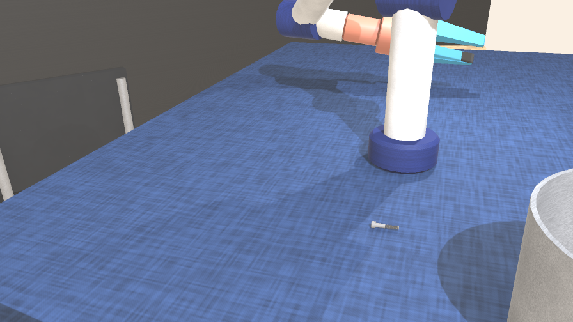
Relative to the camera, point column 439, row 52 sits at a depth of 30.2 in.
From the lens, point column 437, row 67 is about 38.9 in away.
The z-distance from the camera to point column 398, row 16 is 18.7 in.
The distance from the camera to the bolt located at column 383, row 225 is 16.4 in.
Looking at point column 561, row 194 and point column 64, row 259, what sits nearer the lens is point column 561, row 194.
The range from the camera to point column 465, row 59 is 29.9 in.
